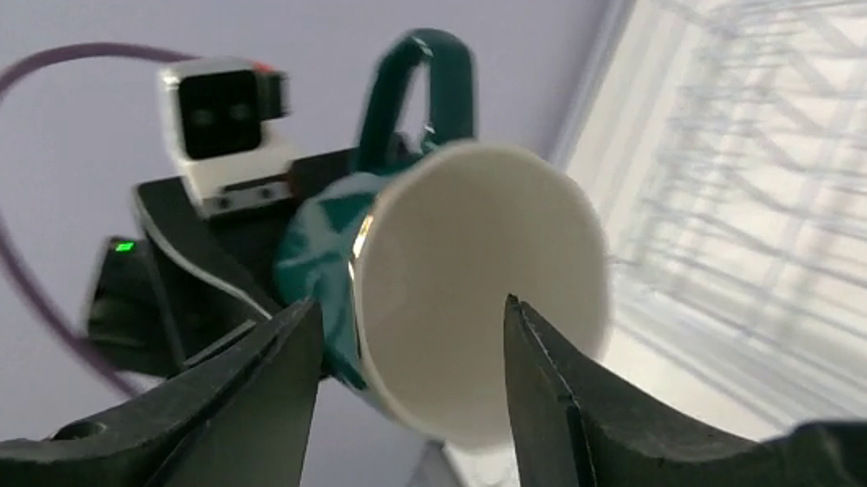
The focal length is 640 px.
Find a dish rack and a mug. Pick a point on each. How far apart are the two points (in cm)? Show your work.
Dish rack: at (752, 147), depth ≈ 53.3 cm
Mug: at (411, 253), depth ≈ 20.9 cm
Offset across the image ≈ 28.5 cm
Depth offset = 53.3 − 20.9 = 32.4 cm
Straight-line distance = √(offset across the image² + depth offset²) = √(28.5² + 32.4²) = 43.2 cm
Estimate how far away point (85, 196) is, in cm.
67.3
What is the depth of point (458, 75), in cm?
18.4
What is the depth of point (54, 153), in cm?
65.4
